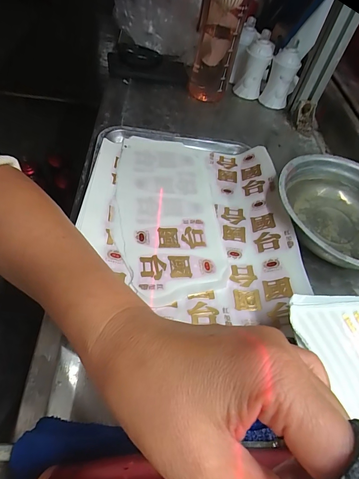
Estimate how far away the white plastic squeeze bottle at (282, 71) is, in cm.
60.5
